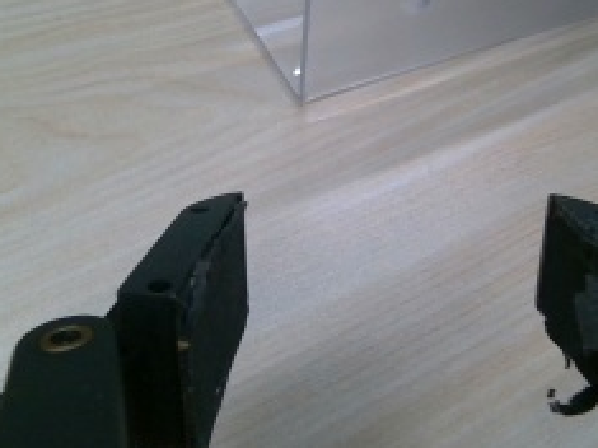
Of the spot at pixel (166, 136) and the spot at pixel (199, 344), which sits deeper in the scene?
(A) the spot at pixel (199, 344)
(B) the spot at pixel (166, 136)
B
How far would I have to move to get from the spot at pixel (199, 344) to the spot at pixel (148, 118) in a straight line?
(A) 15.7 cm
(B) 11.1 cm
B
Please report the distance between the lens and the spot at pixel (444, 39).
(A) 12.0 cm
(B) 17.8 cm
B
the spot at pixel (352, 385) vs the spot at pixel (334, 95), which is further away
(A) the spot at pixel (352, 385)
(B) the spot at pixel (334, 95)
B
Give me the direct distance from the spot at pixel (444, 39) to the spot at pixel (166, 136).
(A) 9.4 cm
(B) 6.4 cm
A
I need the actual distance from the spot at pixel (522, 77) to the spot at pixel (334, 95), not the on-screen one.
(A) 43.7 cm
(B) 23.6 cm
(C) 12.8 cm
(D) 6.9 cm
D
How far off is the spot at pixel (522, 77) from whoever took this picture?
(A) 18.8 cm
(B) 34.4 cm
A
